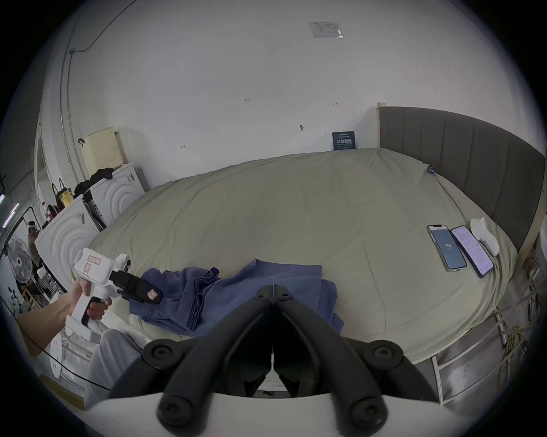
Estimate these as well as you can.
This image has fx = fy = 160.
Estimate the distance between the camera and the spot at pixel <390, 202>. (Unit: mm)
405mm.
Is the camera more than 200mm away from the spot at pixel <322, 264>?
Yes.
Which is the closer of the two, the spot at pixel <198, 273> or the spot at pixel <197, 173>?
The spot at pixel <198, 273>.
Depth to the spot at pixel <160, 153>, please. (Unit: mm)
1210mm.
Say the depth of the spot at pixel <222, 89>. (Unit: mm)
905mm.
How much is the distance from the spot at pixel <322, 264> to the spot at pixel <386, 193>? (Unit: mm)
348mm.
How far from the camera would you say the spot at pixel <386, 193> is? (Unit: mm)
441mm.
